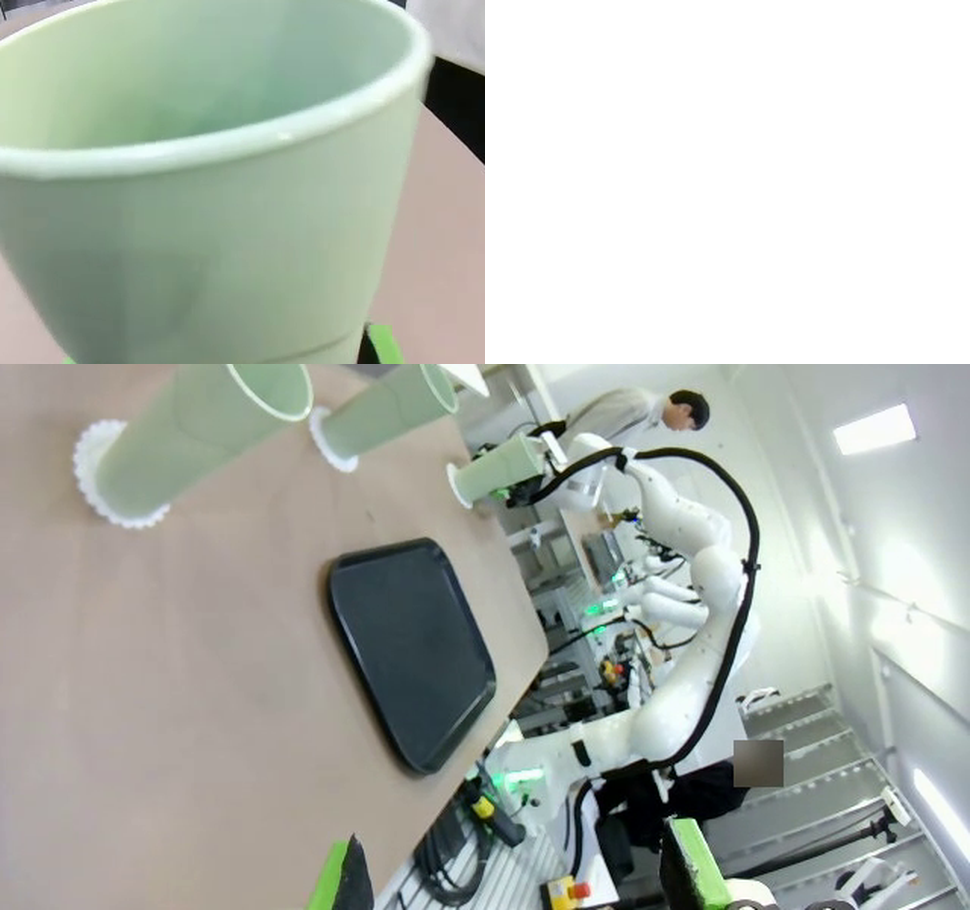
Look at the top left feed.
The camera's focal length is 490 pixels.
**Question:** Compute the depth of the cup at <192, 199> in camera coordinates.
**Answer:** 2.0 inches.

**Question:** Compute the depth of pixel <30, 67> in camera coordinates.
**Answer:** 3.6 inches.

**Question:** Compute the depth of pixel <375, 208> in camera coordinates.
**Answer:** 2.6 inches.

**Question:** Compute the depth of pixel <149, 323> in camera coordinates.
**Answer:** 2.5 inches.

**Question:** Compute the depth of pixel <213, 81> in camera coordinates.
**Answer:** 4.5 inches.

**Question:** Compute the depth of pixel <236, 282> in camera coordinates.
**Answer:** 2.4 inches.

